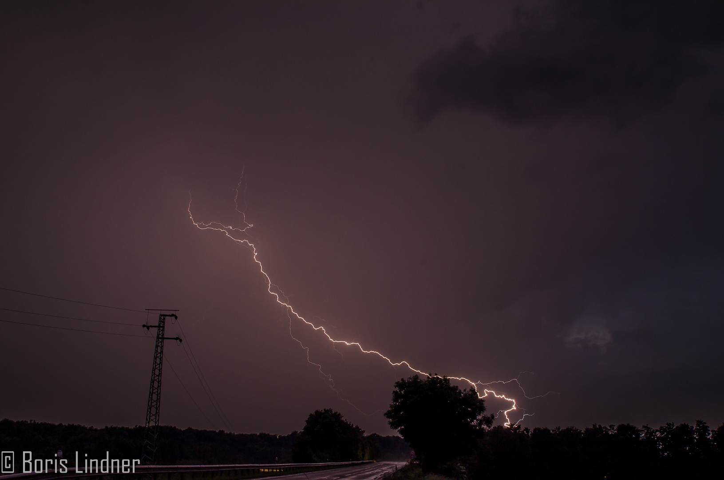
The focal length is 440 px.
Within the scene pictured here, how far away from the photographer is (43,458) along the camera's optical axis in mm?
14305

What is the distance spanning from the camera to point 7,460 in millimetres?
14344

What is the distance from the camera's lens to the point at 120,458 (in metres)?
16.9

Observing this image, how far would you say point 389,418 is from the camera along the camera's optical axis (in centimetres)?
4066

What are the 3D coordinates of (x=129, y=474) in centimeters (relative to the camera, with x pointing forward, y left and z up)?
(1529, 805, -812)

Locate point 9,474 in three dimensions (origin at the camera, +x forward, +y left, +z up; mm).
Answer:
(10984, 8776, -5819)

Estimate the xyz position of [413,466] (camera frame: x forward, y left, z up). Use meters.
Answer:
(49.72, -5.80, -25.49)

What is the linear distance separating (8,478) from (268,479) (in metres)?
15.2

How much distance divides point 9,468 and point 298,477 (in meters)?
15.4

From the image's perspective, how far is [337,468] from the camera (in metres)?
54.0

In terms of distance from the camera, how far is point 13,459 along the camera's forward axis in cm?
1451

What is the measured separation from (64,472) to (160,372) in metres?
23.7

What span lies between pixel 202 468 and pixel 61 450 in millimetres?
8728

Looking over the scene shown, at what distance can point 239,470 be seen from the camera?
90.4 feet

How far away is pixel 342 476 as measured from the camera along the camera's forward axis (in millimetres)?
31859

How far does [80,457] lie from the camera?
48.9 ft
